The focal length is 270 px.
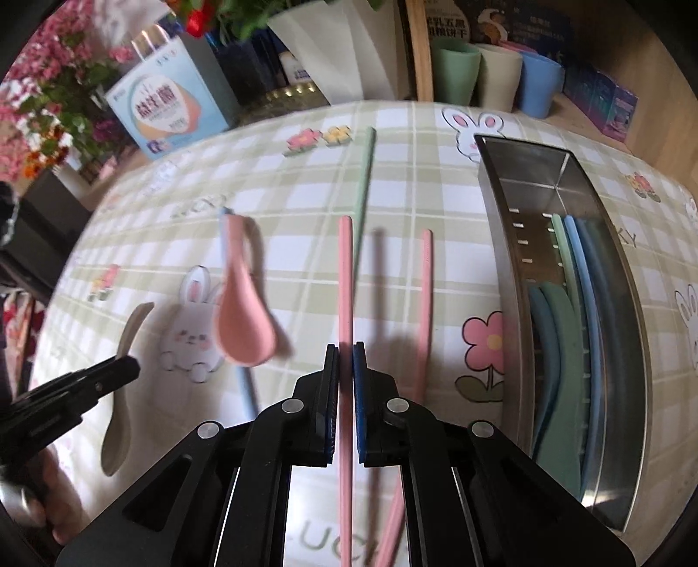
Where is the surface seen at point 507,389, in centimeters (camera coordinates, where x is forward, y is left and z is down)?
(11.4, -8.4, 5.1)

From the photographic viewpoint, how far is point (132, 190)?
0.364m

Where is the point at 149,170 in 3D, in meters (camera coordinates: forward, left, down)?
(0.385, 0.380, -0.232)

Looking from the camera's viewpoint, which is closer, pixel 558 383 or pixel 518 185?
pixel 558 383

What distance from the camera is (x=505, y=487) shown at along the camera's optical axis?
0.138 ft

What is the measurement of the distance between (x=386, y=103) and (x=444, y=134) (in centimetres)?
8.8

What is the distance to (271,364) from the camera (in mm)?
158

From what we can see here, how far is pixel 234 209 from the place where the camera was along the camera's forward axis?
0.240 metres

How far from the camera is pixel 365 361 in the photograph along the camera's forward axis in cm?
10.4

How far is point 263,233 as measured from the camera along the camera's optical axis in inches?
8.39

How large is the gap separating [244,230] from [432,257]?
157mm

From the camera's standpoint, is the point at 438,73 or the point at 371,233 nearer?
the point at 371,233

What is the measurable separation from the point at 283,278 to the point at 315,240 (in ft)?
0.122

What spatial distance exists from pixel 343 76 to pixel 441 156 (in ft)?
0.576

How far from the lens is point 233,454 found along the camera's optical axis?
6.3cm

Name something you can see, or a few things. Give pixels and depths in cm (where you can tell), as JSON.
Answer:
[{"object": "blue chopstick", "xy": [246, 387], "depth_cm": 15.3}, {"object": "green chopstick", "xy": [364, 174], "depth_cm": 22.3}, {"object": "pink chopstick", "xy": [344, 271], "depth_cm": 14.6}, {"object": "pink spoon", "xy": [242, 322], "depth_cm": 16.3}, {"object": "steel utensil tray", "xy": [501, 244]}]

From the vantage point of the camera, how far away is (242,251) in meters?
0.193

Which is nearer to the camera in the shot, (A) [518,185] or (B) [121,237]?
(A) [518,185]
